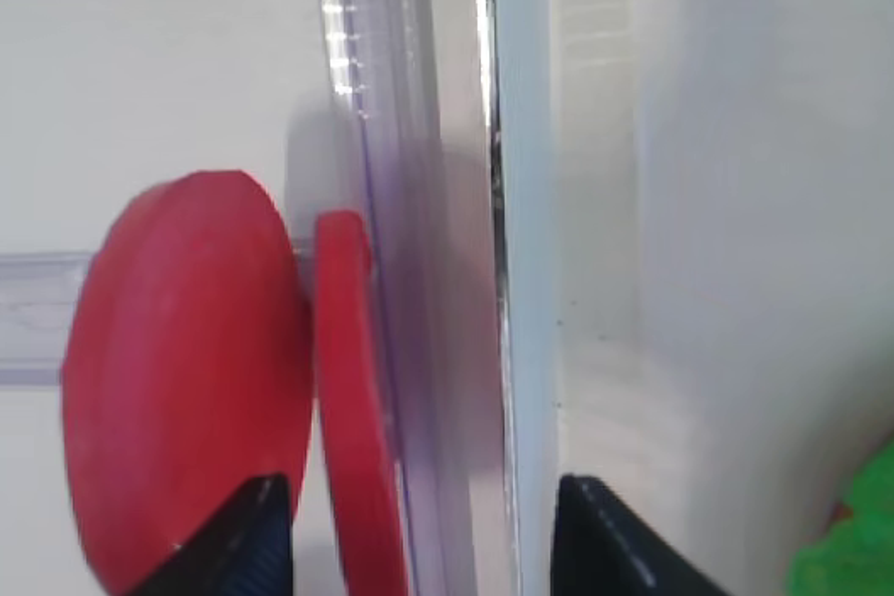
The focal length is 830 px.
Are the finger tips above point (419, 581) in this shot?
yes

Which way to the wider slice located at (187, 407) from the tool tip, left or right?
left

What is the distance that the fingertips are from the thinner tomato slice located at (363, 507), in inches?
0.4 in

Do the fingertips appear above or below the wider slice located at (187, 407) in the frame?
below

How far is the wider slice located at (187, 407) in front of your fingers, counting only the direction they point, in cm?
1.2 cm

